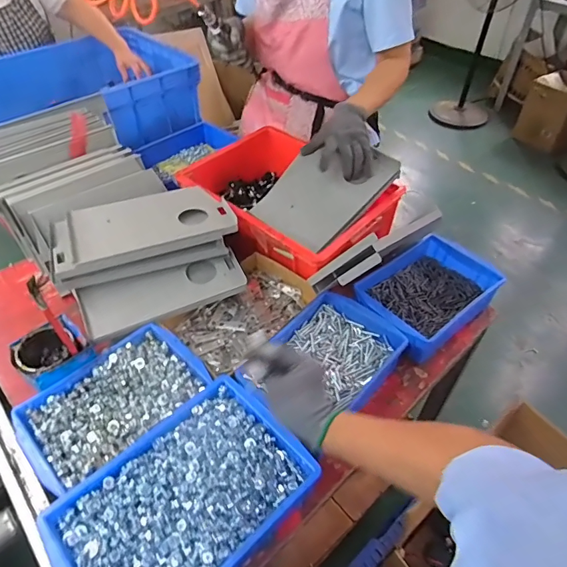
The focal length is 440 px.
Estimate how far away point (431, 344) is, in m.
0.802
